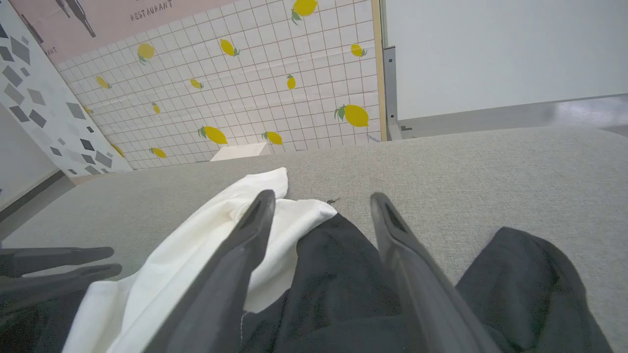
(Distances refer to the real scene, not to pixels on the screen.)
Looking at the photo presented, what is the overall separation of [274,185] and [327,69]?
1.962 ft

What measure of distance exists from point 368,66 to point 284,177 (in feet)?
1.93

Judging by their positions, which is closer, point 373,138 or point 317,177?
point 317,177

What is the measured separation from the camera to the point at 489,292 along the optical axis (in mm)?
170

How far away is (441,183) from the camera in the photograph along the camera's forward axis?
27.8 cm

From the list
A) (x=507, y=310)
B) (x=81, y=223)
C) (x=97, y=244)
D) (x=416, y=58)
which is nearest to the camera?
(x=507, y=310)

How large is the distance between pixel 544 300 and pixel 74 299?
1.373 ft

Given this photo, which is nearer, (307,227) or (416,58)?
(307,227)

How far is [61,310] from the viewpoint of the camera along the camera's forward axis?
239mm

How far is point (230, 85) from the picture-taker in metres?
0.89

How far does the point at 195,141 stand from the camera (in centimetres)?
108.1

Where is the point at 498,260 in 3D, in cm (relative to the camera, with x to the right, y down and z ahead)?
(14.2, 6.5, 18.2)

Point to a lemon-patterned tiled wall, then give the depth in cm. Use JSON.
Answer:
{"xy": [245, 88], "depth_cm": 88.4}

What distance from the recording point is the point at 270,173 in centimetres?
34.9

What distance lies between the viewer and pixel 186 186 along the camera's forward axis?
405 millimetres

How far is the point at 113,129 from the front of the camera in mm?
1115

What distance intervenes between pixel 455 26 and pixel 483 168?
77.8 cm

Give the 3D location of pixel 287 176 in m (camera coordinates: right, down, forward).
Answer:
(-0.038, 0.001, 0.358)
